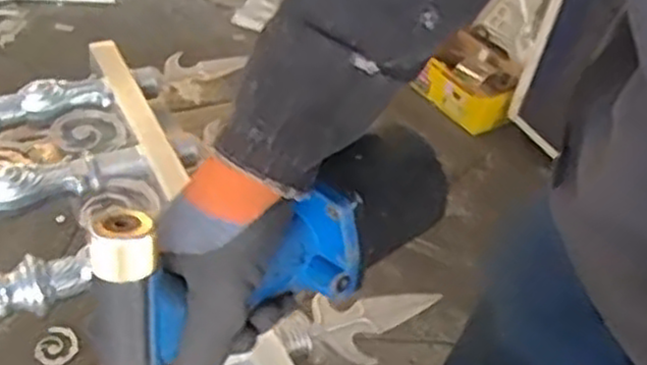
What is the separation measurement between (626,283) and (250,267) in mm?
257

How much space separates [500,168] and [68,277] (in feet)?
4.704

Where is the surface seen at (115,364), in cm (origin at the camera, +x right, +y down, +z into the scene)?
(-11.2, 9.8, 39.3)

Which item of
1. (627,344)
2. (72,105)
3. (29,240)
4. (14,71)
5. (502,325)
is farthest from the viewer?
(14,71)

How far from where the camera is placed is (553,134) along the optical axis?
6.305 ft

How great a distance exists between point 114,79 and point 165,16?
4.955 feet

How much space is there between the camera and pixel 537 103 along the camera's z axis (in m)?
1.939

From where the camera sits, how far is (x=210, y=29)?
7.567ft

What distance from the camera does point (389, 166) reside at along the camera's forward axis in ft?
1.593

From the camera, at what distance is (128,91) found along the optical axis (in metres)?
0.846

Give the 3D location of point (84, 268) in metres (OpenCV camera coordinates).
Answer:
(-0.217, 0.077, 0.662)

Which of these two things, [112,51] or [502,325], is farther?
[112,51]

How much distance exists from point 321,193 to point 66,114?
1.619 feet

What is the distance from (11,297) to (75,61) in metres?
1.644

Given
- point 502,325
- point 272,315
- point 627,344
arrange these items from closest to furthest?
point 272,315 < point 627,344 < point 502,325

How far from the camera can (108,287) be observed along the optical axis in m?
0.374

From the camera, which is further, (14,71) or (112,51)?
(14,71)

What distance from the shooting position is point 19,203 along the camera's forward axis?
727 mm

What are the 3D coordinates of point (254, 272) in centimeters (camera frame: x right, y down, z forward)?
(-3.8, 4.9, 41.0)

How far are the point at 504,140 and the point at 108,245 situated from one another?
66.00 inches

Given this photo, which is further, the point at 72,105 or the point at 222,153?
the point at 72,105

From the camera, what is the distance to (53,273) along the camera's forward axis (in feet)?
2.124

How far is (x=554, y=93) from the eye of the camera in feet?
6.328
